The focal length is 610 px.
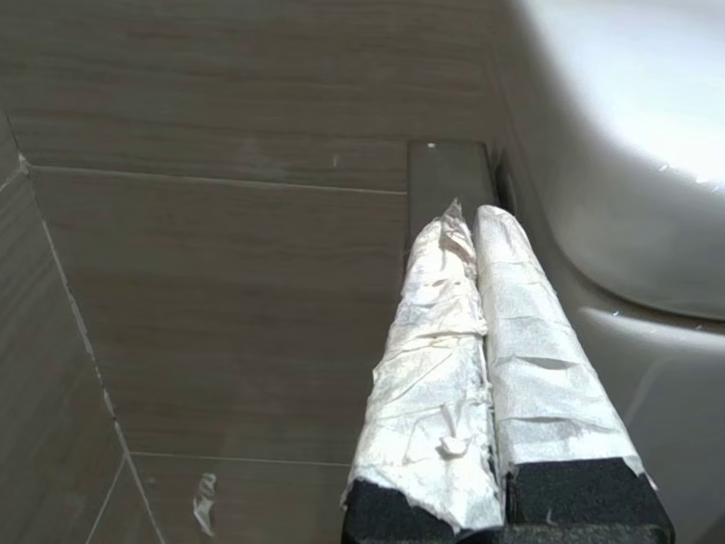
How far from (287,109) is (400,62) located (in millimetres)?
84

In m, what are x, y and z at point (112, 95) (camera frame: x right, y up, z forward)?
(-0.169, 0.120, 0.419)

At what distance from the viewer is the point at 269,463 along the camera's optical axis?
0.635 m

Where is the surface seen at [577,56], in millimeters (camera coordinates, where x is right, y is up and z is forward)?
(57, 58, 155)

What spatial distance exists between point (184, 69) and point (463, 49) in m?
0.184

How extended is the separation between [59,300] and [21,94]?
17.0 centimetres

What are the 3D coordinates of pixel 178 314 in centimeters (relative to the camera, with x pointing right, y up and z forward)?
(-15.5, -3.6, 52.8)

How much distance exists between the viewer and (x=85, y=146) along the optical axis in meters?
0.443

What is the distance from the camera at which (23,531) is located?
0.477 m

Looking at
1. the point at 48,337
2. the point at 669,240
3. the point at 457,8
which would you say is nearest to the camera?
the point at 669,240

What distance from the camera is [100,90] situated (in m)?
0.417

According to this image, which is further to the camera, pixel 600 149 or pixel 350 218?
pixel 350 218

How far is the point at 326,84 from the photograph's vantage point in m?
0.408

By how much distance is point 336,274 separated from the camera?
0.497 meters

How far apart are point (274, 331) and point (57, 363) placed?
17.5 centimetres

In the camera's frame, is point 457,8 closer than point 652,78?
No

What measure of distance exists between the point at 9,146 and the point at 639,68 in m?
0.423

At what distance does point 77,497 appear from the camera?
560 millimetres

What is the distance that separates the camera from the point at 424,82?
40.4cm

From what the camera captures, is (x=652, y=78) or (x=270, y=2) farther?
(x=270, y=2)

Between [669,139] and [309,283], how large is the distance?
39.9cm

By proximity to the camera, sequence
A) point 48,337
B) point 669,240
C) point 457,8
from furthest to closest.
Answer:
point 48,337
point 457,8
point 669,240

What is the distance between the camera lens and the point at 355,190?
454 millimetres
